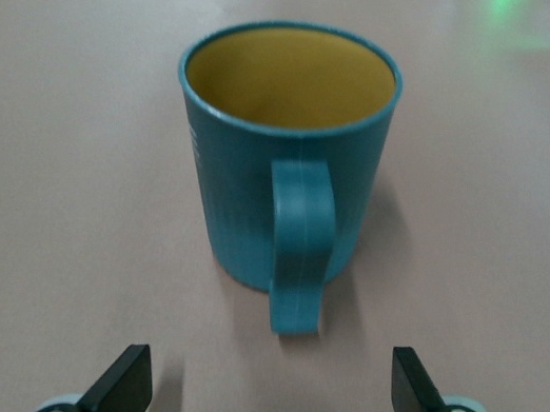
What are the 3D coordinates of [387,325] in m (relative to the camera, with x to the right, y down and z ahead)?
(0.050, 0.053, 0.178)

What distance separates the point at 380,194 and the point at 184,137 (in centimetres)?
12.9

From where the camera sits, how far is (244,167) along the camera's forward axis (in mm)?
135

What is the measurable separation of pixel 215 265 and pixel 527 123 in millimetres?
254

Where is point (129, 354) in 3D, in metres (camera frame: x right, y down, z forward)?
(-0.050, 0.051, 0.143)

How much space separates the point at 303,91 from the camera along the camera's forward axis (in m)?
0.191

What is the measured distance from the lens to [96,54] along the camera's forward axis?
33.9 cm

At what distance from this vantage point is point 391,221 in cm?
22.1

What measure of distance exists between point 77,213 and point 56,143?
0.214 feet

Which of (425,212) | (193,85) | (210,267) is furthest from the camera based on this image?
(425,212)

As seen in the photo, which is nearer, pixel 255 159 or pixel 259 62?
pixel 255 159

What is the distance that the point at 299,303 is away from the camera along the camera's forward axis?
0.144m

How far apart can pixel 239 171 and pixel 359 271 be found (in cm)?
9.2

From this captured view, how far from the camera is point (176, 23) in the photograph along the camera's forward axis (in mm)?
388

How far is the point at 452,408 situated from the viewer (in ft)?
0.344

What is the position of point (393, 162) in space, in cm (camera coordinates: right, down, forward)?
(7.6, -2.8, 25.6)

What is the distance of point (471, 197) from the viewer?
0.774 ft

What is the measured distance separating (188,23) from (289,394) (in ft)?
1.145

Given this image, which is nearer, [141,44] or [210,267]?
[210,267]

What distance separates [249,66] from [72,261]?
0.123 meters

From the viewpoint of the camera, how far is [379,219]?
222 mm

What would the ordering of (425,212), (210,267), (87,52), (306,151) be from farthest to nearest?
(87,52) > (425,212) > (210,267) > (306,151)
